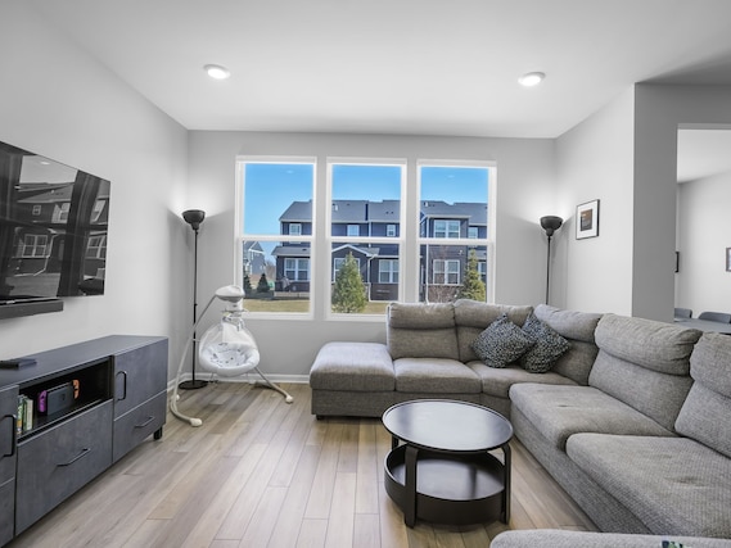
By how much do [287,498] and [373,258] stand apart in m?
2.70

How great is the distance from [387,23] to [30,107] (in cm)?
215

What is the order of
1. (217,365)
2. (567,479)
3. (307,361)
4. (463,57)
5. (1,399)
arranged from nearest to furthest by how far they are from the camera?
(1,399) → (567,479) → (463,57) → (217,365) → (307,361)

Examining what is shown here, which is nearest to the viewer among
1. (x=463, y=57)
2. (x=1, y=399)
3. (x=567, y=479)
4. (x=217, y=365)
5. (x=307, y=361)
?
(x=1, y=399)

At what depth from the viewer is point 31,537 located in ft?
5.75

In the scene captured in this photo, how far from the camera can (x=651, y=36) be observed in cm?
239

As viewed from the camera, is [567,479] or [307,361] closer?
[567,479]

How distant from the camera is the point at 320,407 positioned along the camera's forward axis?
3.13m

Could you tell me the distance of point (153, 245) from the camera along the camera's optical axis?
356 cm

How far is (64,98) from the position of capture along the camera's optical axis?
2.50m

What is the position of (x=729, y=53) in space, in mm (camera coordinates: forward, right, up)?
(2543, 2465, 1496)

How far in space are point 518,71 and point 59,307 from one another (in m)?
3.47

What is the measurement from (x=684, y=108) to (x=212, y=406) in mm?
4659

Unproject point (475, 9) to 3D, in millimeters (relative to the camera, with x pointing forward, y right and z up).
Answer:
(2184, 636, 1519)

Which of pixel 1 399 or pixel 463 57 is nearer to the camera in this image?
pixel 1 399

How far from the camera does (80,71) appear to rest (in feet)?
8.60

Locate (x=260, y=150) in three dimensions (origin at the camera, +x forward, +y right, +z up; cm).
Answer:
(422, -115, 135)

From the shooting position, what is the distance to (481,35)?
2.42 metres

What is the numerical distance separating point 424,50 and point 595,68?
51.3 inches

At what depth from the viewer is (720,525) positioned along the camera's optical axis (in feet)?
3.96

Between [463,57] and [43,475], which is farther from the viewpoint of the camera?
[463,57]

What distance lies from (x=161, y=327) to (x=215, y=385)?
2.73 ft

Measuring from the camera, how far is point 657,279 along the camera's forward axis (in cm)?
297
